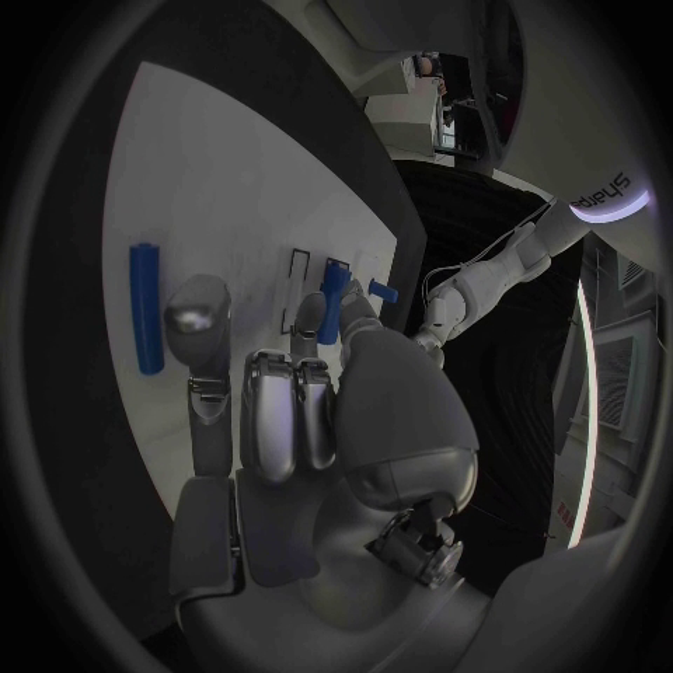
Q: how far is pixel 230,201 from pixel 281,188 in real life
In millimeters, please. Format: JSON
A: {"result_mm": 40}
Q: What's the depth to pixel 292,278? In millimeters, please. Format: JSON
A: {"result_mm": 140}
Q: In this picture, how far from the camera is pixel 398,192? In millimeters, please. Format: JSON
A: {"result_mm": 292}
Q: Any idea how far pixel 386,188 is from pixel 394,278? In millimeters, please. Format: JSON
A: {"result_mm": 179}
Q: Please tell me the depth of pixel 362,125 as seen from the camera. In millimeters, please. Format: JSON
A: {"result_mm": 162}
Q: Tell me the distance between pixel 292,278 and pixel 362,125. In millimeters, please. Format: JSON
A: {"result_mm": 170}
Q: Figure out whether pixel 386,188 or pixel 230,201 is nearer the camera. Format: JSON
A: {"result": "pixel 230,201"}
